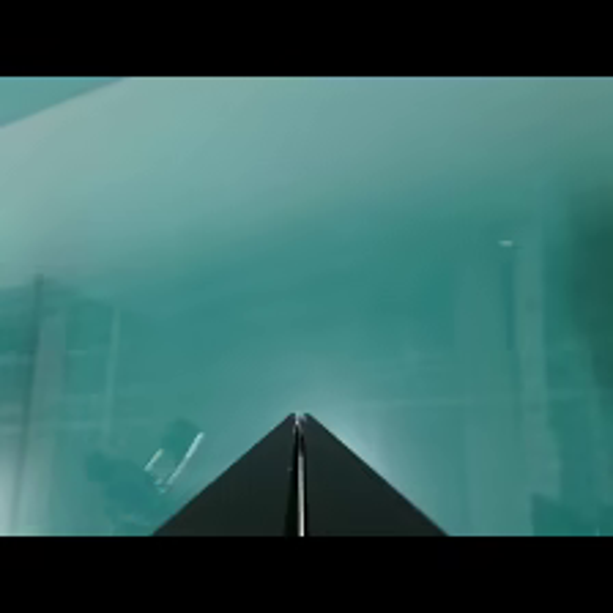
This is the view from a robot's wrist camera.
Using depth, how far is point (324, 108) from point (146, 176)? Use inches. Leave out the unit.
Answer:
6.7
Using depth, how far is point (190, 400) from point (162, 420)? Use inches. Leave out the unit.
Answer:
1.1
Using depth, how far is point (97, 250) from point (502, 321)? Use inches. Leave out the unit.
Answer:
13.8
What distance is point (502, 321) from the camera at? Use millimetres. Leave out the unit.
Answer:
393
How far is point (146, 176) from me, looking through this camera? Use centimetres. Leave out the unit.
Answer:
55.6
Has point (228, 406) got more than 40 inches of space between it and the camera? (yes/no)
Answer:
no
